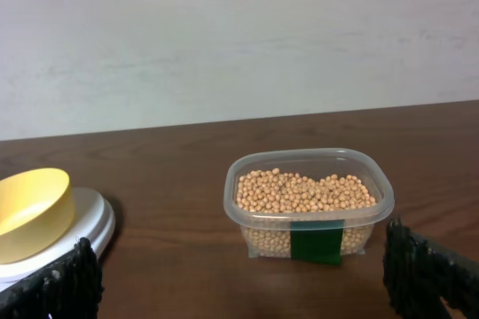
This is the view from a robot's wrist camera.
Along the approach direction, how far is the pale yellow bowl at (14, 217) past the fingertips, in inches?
8.1 inches forward.

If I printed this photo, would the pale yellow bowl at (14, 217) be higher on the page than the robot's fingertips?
Yes.

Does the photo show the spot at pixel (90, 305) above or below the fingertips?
The spot at pixel (90, 305) appears below the fingertips in the photo.

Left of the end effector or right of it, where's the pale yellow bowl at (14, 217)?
That's left.

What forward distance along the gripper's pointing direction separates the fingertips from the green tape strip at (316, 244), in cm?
14.2 centimetres more.

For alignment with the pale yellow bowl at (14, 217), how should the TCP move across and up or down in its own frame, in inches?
The gripper should go 10.2 inches to the left and 5.2 inches down.

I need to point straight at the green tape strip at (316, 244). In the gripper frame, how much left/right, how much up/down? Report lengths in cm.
Aligning the claw with the green tape strip at (316, 244) in gripper coordinates takes 7.9 centimetres to the right and 11.6 centimetres down.

